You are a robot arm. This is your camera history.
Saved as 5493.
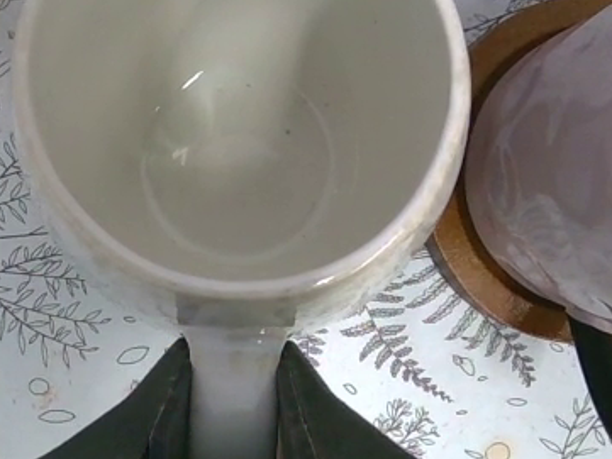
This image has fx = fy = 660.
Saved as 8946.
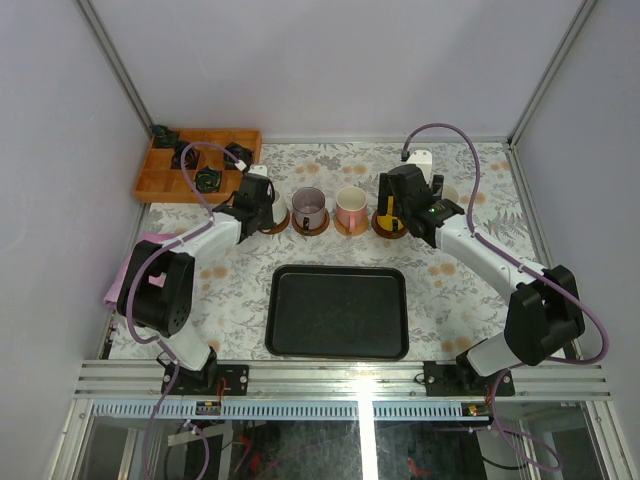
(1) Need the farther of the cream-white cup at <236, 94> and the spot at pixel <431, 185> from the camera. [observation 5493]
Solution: cream-white cup at <236, 94>
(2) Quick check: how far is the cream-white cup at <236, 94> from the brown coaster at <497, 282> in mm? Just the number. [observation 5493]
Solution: 104
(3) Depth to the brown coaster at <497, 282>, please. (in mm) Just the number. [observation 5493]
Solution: 211
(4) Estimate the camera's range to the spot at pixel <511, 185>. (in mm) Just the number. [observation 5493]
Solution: 174
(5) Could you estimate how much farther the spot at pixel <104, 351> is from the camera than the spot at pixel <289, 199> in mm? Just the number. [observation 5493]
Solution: 40
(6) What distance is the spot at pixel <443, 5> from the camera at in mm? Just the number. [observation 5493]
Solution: 121
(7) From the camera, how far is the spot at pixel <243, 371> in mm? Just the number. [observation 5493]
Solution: 121
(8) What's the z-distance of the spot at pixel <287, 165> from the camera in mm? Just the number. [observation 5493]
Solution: 166
